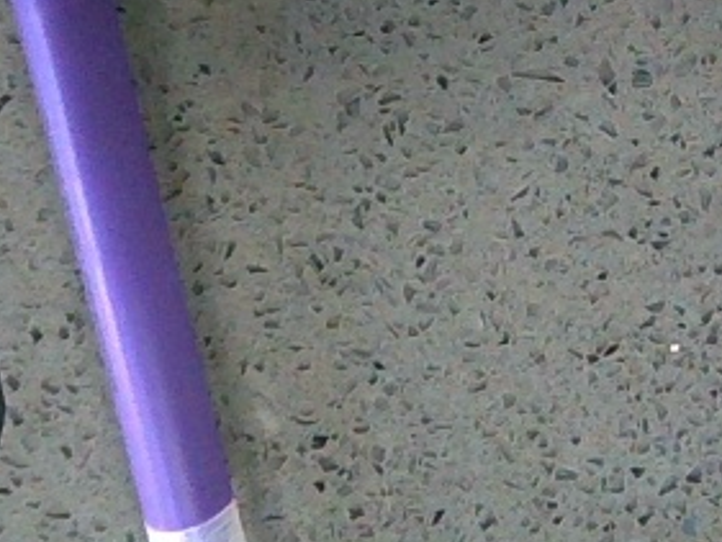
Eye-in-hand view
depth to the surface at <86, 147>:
6.2 inches
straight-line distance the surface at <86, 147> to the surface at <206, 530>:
2.5 inches
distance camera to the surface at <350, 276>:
6.9 inches
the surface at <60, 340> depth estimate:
6.9 inches
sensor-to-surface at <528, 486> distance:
7.2 inches
